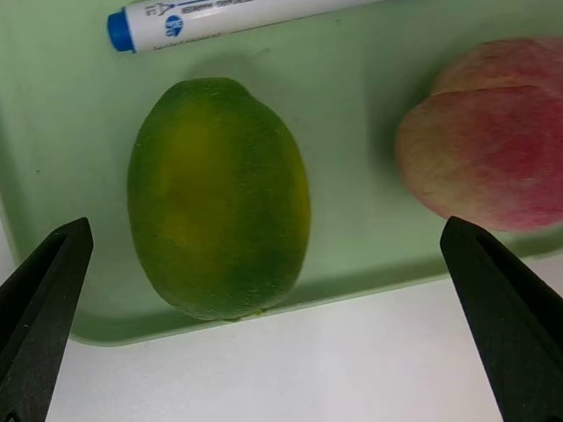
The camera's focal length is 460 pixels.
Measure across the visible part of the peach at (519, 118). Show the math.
Actual size ≈ 6.8 cm
Edges: (516, 38), (525, 230)
Size in pixels = sqrt((525 - 516)^2 + (230 - 38)^2) = 192 px
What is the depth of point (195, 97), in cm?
14.7
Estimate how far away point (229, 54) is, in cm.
18.6
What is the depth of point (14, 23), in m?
0.170
